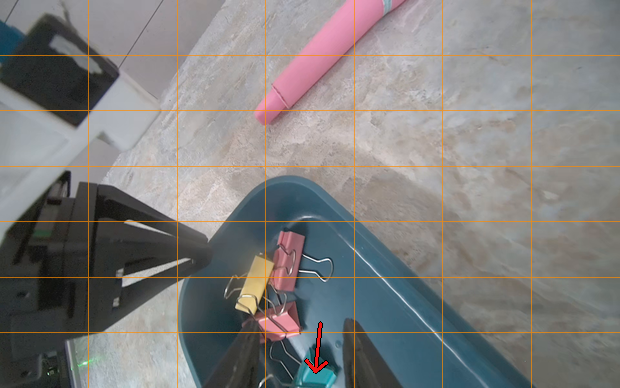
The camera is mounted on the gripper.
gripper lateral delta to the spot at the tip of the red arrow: right 1.1 cm
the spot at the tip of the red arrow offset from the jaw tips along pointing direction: 3.7 cm
